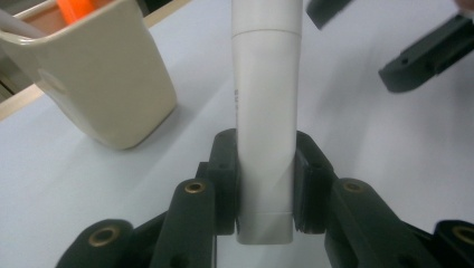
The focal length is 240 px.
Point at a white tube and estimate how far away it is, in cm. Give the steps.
Location: (265, 19)
Edge pixels: (237, 122), (295, 122)
Span in the image = 295 - 237 = 58 px
Actual span ≈ 2.1 cm
Depth = focal length * actual span / span in the image = 240 * 2.1 / 58 = 8.7 cm
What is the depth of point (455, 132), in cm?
18.1
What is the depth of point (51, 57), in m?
0.143
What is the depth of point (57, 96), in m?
0.178
